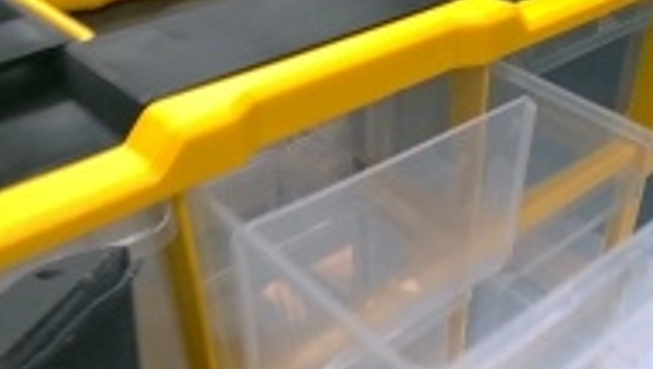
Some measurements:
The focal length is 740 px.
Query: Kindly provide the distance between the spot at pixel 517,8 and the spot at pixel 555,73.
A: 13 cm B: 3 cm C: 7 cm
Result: C
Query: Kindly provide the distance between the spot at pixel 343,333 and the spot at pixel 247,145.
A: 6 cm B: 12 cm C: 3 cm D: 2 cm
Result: A
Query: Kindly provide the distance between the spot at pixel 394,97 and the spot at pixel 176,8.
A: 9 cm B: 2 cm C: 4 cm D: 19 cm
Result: A
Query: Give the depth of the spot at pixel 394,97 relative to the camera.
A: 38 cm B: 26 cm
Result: B
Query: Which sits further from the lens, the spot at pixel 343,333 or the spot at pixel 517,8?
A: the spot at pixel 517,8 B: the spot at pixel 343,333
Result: A
